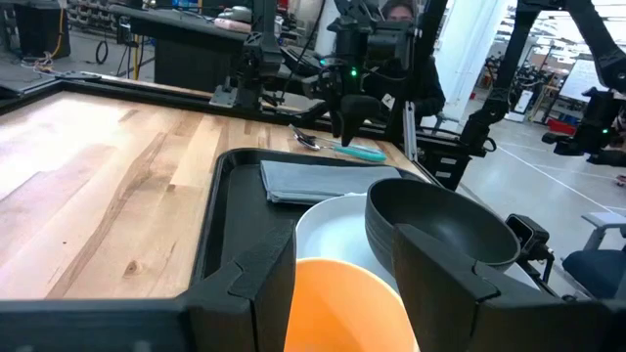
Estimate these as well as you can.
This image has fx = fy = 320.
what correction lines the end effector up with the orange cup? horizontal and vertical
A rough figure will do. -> About 1 centimeter right and 11 centimeters down.
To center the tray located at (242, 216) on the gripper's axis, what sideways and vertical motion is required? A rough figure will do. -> It's 10 centimeters left and 12 centimeters down in the gripper's frame.
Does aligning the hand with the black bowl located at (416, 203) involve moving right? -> Yes
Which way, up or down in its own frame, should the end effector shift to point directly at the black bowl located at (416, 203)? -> It's down in the gripper's frame.
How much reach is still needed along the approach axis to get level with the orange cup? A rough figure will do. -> 7 centimeters from the fingertips.
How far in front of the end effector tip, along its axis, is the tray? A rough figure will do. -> About 26 centimeters along the axis.
